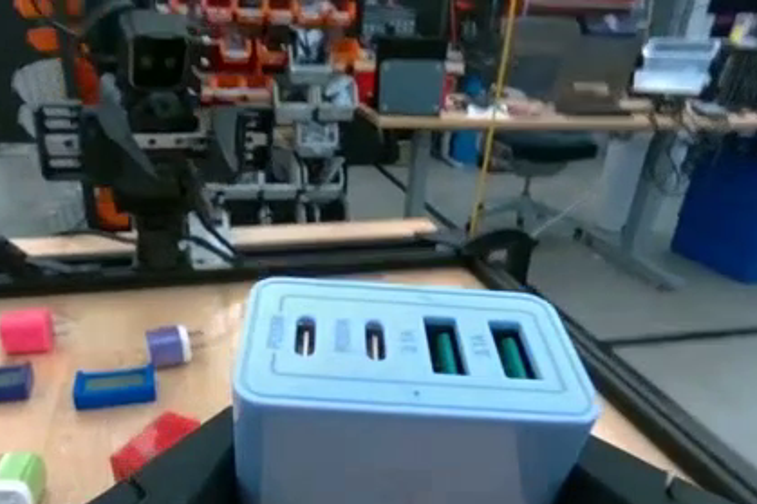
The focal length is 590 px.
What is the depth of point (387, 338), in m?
0.078
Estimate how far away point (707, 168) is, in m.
2.891
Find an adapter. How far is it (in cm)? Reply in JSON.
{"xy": [414, 403], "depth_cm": 7.0}
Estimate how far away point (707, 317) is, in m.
2.550
